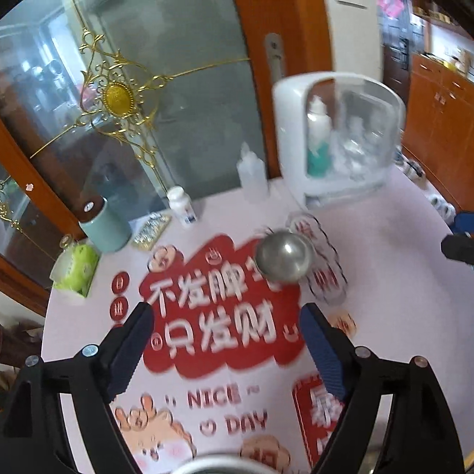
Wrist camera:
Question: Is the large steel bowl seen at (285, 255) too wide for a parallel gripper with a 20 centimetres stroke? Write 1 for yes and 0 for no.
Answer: 0

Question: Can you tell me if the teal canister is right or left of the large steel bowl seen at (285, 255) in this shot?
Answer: left

